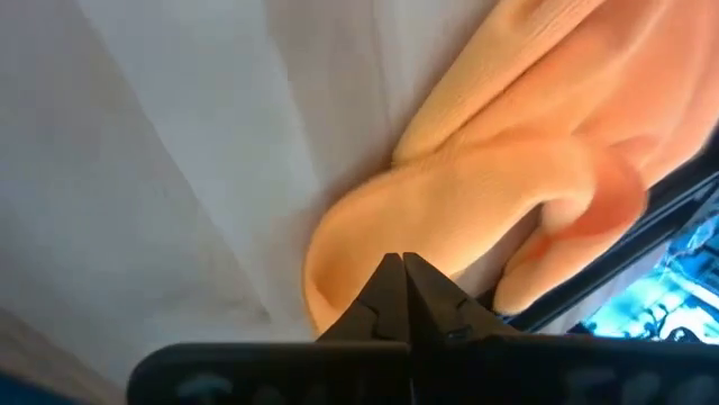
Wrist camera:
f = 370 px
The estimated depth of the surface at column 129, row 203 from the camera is 12 cm.
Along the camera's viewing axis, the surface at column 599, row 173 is 20 cm out.
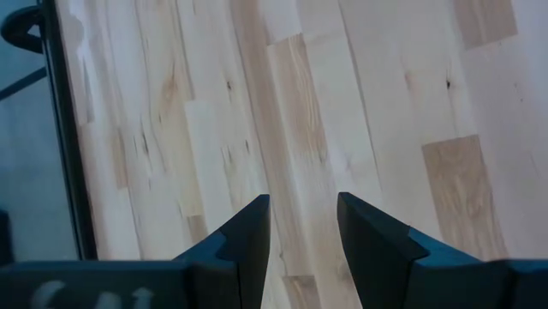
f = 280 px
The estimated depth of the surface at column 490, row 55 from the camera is 24 cm.
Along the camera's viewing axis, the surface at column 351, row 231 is 9 cm out.
